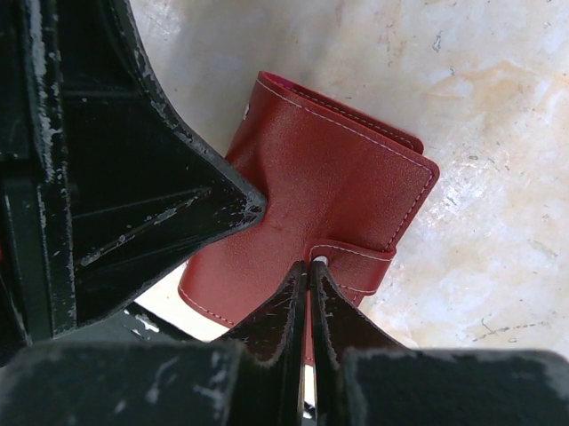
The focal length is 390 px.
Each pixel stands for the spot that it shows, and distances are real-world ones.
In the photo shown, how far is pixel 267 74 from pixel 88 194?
0.287ft

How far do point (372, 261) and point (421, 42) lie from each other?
86mm

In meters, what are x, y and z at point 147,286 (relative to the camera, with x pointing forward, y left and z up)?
(0.121, 0.041, -0.022)

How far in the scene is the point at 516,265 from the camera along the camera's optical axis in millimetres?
161

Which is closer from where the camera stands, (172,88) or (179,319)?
(172,88)

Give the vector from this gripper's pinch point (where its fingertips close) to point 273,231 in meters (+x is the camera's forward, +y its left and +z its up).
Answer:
(0.007, 0.014, 0.014)

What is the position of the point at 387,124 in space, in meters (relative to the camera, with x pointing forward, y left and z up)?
(0.152, -0.042, 0.036)

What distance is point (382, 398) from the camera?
30mm

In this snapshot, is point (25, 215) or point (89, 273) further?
point (89, 273)

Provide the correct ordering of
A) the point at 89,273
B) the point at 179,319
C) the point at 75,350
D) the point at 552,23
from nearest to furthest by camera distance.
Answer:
the point at 75,350 → the point at 89,273 → the point at 552,23 → the point at 179,319

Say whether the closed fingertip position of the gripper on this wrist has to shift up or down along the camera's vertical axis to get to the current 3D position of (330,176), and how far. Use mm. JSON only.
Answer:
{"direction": "up", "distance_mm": 35}

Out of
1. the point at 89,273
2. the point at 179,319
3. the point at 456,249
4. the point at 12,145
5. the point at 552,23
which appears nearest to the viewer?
the point at 12,145

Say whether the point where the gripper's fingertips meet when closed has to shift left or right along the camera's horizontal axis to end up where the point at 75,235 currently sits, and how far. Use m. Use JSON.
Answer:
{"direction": "left", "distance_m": 0.057}

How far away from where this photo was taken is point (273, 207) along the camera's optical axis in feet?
0.500

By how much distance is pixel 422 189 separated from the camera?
138 mm

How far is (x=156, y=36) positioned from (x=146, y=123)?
0.312 ft

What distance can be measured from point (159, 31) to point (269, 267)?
0.346 ft

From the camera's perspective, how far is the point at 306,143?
0.140 meters

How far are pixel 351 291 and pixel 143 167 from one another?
0.097 metres

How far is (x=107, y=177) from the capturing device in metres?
0.088

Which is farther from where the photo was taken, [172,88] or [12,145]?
[172,88]

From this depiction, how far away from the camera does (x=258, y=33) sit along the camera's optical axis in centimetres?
15.2

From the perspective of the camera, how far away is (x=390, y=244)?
0.148m

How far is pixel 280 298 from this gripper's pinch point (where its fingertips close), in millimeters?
47

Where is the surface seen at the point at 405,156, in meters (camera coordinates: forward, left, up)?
(0.136, -0.044, 0.020)

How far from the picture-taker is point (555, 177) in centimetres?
14.7
